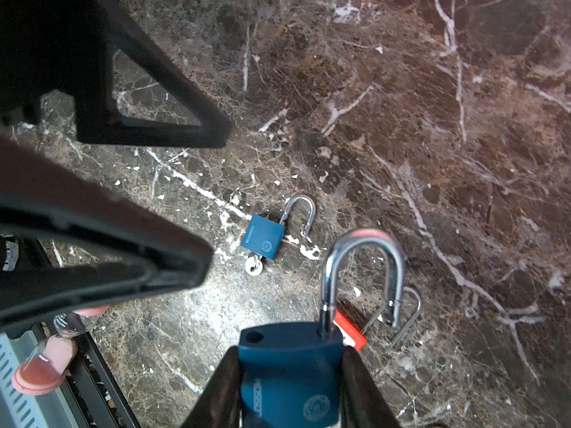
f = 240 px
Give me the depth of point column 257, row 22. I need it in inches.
12.1 inches
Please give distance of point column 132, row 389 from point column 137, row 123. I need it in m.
0.270 metres
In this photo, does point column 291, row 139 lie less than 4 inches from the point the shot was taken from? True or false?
false
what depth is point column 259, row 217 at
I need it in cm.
24.5 centimetres
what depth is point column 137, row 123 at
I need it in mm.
133 millimetres
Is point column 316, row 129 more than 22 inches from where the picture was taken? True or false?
false
